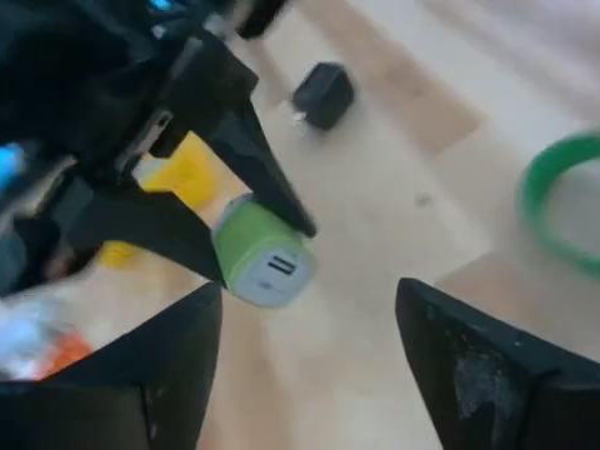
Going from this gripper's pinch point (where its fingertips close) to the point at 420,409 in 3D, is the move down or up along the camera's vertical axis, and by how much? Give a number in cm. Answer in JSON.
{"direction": "down", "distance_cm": 6.5}

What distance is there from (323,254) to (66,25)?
183 mm

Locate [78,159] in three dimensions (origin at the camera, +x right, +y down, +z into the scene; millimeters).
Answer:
(-89, -26, 156)

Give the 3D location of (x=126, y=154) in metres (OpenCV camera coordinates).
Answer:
(-0.072, -0.029, 0.163)

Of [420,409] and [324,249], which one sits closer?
[420,409]

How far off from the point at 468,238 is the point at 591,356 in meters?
0.075

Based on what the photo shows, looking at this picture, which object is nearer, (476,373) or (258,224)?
(476,373)

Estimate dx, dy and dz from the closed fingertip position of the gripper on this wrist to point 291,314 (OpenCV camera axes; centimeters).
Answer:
(-0.9, 3.5, 14.0)

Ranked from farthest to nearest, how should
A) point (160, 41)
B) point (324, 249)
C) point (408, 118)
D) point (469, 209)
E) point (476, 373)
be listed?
point (408, 118), point (324, 249), point (469, 209), point (160, 41), point (476, 373)

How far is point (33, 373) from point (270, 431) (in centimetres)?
25.7

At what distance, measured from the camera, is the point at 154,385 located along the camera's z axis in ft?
0.193

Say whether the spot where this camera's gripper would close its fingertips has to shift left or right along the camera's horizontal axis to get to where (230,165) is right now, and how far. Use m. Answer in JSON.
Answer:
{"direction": "left", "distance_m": 0.030}

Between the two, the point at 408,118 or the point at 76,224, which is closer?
the point at 76,224

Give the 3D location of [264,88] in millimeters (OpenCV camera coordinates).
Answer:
(-36, -137, 405)

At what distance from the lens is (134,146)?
163 mm

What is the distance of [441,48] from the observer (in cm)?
30.5

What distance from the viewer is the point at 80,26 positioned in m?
0.130

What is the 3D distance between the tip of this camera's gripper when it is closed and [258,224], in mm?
48

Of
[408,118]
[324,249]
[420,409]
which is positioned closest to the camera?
[420,409]

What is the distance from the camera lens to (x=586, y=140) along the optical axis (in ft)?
0.632

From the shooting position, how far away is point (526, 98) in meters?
0.247

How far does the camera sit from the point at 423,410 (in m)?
0.187

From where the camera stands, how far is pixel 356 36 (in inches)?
14.53

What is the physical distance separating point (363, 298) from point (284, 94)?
0.226 m

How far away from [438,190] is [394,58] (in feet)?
0.459

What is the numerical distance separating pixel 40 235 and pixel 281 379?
146 mm

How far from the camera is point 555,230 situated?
7.89 inches
